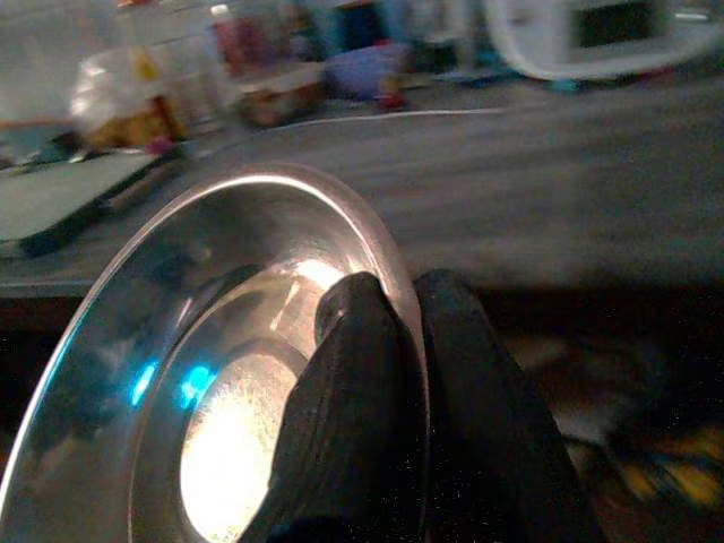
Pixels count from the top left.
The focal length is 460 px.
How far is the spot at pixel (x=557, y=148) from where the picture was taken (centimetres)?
38.2
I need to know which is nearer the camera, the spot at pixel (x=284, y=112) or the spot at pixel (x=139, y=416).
spot at pixel (x=139, y=416)
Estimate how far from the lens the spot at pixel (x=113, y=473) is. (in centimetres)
15.9
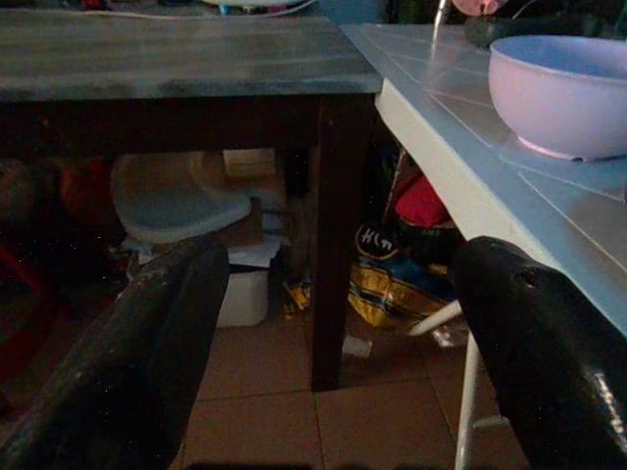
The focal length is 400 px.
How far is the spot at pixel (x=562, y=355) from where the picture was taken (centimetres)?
6.1
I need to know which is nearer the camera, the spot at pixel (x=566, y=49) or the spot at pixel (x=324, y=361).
spot at pixel (x=566, y=49)
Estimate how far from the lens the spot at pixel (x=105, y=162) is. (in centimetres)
92.1
